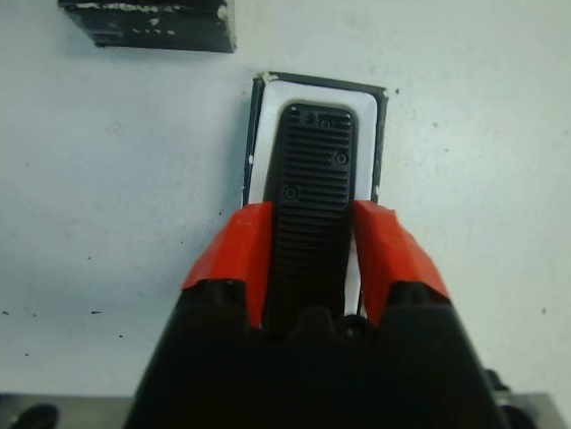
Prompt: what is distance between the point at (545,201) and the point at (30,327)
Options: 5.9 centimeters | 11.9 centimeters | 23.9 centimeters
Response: 23.9 centimeters

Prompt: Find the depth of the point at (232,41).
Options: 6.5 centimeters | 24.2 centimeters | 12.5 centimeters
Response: 12.5 centimeters

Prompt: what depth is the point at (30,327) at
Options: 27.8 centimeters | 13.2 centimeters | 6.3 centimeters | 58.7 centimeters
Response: 13.2 centimeters

